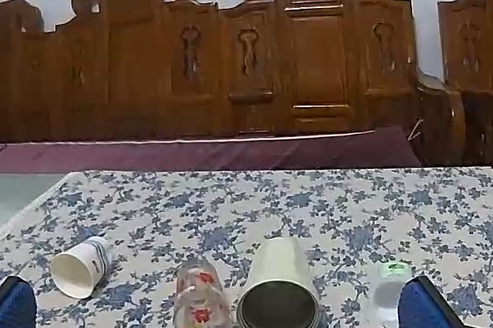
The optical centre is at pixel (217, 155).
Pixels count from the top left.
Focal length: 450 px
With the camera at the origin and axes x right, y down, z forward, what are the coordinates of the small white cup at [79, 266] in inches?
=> -7.3, 5.8, 22.8
